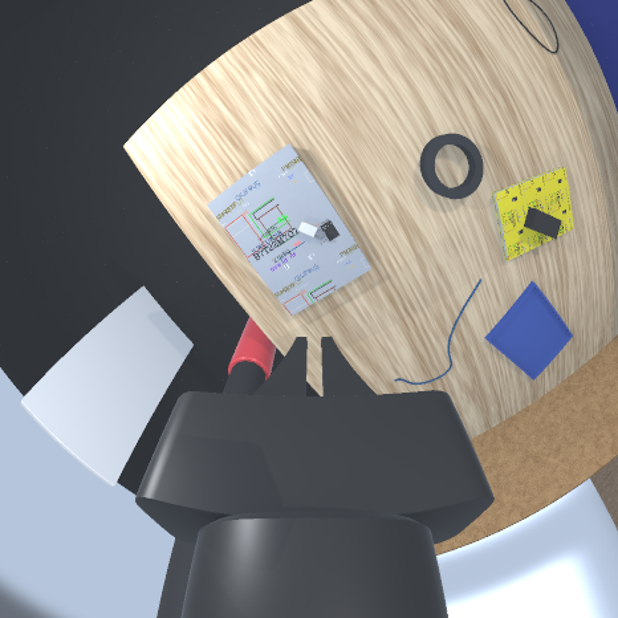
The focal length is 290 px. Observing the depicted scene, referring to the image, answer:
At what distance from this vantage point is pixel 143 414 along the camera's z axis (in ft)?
3.716

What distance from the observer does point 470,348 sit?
57.1 centimetres

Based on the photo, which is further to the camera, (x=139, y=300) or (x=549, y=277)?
(x=139, y=300)

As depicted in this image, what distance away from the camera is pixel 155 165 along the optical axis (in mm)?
416

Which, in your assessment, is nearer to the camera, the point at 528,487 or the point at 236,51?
the point at 236,51

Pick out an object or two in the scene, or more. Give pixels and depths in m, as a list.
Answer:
- tray (531, 332): 0.547 m
- book (276, 236): 0.454 m
- block (543, 223): 0.397 m
- plug (310, 230): 0.436 m

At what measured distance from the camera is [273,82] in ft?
1.162

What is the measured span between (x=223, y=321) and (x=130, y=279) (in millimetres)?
641

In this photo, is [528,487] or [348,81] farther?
[528,487]

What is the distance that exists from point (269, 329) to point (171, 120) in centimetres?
43.0

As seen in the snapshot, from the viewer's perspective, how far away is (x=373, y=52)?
32.2cm

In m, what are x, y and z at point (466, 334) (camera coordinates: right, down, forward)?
(0.334, 0.059, 0.555)

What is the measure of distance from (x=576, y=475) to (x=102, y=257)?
2.313 m

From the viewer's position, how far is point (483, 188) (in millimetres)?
416

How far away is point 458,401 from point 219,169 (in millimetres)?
740

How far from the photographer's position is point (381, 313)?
537 mm

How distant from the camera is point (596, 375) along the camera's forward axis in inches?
21.61

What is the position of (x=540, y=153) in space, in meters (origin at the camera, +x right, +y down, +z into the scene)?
(0.442, -0.288, 0.369)
